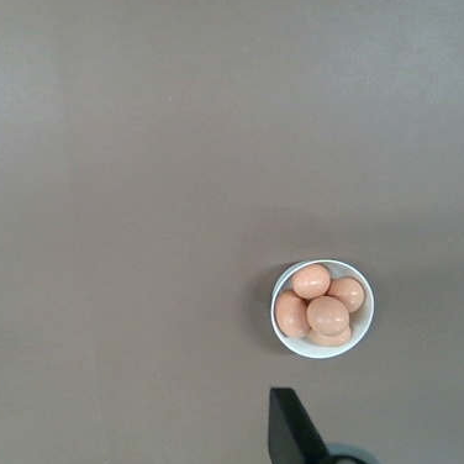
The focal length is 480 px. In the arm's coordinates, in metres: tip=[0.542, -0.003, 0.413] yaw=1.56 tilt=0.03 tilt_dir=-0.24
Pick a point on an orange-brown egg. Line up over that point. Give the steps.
Orange-brown egg: pixel (289, 307)
Spot straight below the gripper: (155, 222)
Gap right in the image ~ 0.153 m
Gap up in the image ~ -0.094 m
Image right, in the arm's axes = (cos(yaw), sin(yaw)) = (cos(1.56), sin(1.56)) = (0.011, 1.000)
Image up, in the arm's axes = (-sin(yaw), cos(yaw)) = (-1.000, 0.011)
Move = gap right * image right + gap up * image up = 0.153 * (0.011, 1.000) + (-0.094) * (-1.000, 0.011) = (0.096, 0.152) m
Goal = tip + move = (0.542, -0.003) + (0.096, 0.152) = (0.638, 0.149) m
Distance to move = sqrt(0.096**2 + 0.152**2) = 0.180 m
Lined up to begin with (within 0.02 m)? 0.180 >= 0.02, so no
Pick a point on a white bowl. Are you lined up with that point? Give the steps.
White bowl: pixel (302, 346)
Spot straight below the gripper: (155, 222)
Gap right in the image ~ 0.172 m
Gap up in the image ~ -0.141 m
Image right, in the arm's axes = (cos(yaw), sin(yaw)) = (cos(1.56), sin(1.56)) = (0.011, 1.000)
Image up, in the arm's axes = (-sin(yaw), cos(yaw)) = (-1.000, 0.011)
Move = gap right * image right + gap up * image up = 0.172 * (0.011, 1.000) + (-0.141) * (-1.000, 0.011) = (0.143, 0.170) m
Goal = tip + move = (0.542, -0.003) + (0.143, 0.170) = (0.685, 0.167) m
Distance to move = sqrt(0.143**2 + 0.170**2) = 0.222 m
Lined up (within 0.02 m)? 0.222 >= 0.02, so no
